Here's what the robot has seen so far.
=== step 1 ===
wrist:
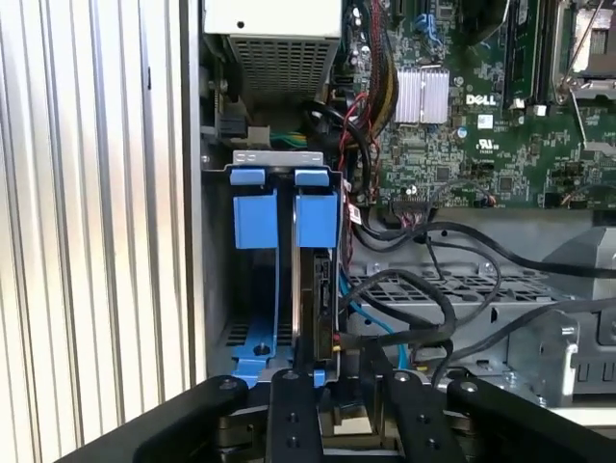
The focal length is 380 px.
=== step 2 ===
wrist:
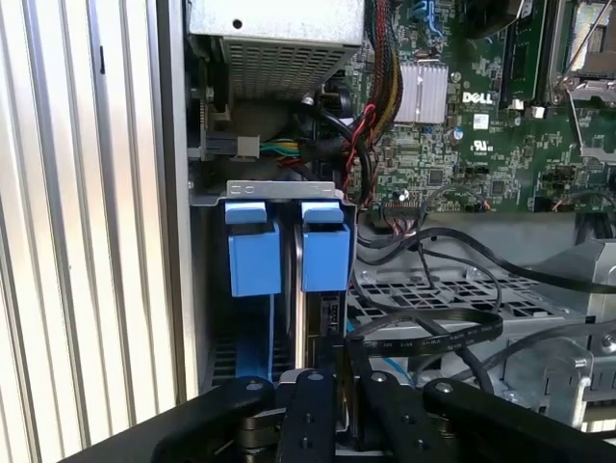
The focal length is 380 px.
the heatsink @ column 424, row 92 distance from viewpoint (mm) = 286
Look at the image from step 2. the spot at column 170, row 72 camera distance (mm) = 127
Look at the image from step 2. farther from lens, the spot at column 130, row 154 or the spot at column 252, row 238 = spot at column 130, row 154
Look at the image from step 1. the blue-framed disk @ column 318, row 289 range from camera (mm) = 201
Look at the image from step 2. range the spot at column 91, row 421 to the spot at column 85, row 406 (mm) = 14
